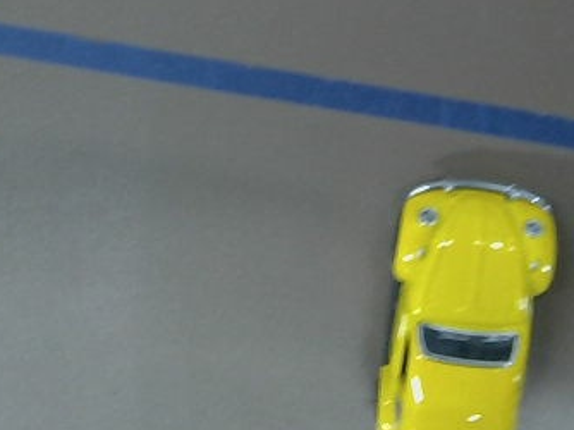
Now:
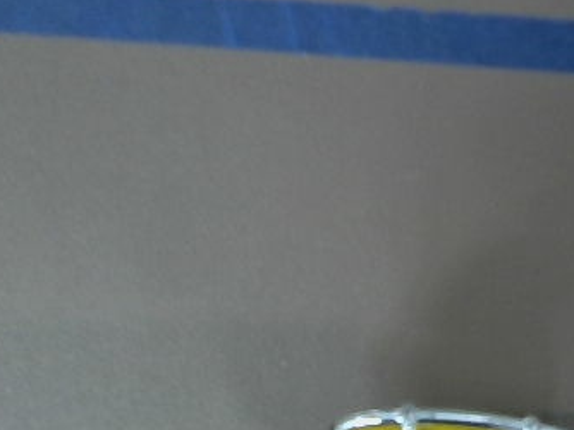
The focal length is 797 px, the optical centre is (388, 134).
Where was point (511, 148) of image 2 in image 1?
out of view
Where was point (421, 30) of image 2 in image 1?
[564, 130]
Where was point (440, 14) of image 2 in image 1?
out of view
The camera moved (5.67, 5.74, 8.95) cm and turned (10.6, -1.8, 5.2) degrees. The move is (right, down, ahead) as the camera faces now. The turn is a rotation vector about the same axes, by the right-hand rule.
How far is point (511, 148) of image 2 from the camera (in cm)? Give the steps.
In image 1: out of view, so can't triangulate
Depth by eye ~ 15.3 cm
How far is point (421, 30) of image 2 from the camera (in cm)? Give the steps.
In image 1: (564, 130)
Lens distortion: small
Corrected for the turn = (564, 130) rotated by (-10.6, 1.8, -5.2) degrees = (599, 262)
Parallax in y = 262 - 30 = 232 px
Pixels from centre = 262 - 134 = 128 px
Depth = (focal length * move down - pixels from centre * move ahead) / parallax = (797 * 5.74 - 128 * 8.95) / 232 = (4574.78 - 1145.6) / 232 = 3429.18 / 232 = 14.8 cm
